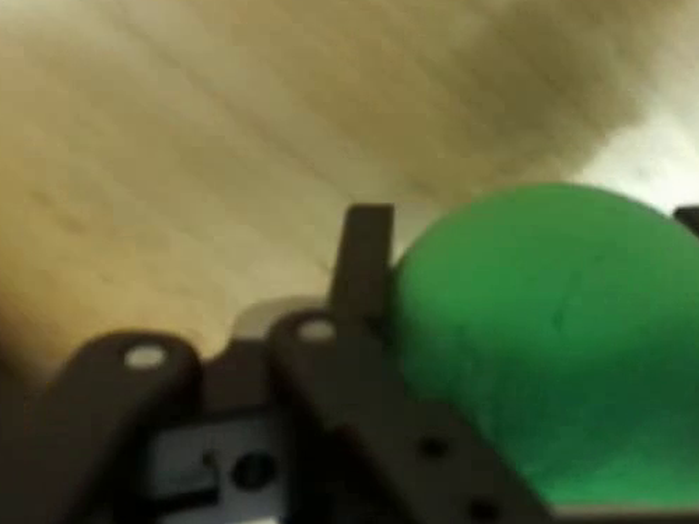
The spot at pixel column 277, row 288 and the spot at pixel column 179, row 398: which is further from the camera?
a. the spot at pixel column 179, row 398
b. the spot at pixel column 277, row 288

b. the spot at pixel column 277, row 288

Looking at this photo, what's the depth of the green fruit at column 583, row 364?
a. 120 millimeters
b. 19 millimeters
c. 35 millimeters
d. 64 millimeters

a. 120 millimeters

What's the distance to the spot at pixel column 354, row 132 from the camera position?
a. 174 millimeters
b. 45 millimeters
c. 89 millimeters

a. 174 millimeters

